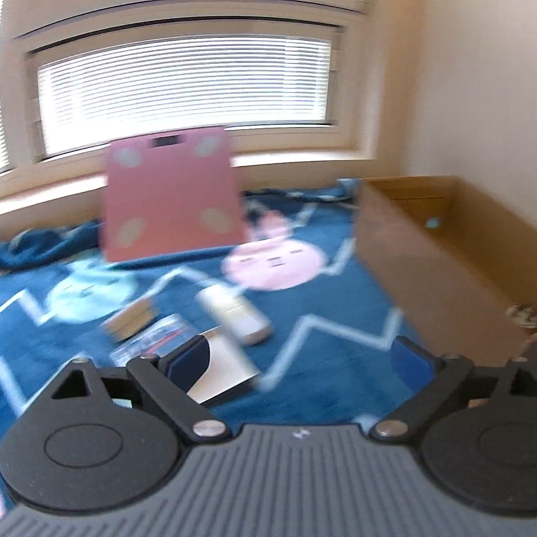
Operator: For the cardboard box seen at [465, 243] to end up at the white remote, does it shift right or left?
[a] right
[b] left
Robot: [b] left
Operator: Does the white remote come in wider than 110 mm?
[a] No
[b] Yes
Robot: [a] No
